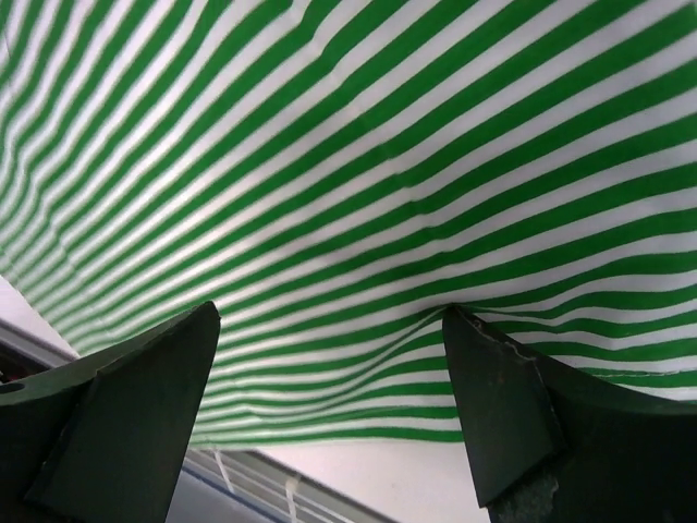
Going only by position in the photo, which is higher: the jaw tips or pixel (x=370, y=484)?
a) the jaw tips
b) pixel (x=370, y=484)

a

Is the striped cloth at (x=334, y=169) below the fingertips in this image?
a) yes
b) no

b

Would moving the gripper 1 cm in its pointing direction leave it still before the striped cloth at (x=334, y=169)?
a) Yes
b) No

a

